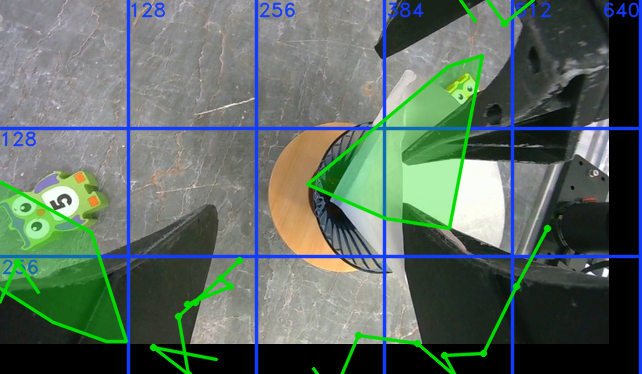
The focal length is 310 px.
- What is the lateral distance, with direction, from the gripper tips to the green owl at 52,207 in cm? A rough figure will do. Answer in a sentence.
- Compared with the fingertips, the green owl at 52,207 sits off to the side by 22 centimeters left.
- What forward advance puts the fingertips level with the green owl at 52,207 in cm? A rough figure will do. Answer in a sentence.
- Looking down the gripper's axis, the fingertips are behind the green owl at 52,207 by 7 centimeters.
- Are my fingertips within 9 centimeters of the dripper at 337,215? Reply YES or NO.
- YES
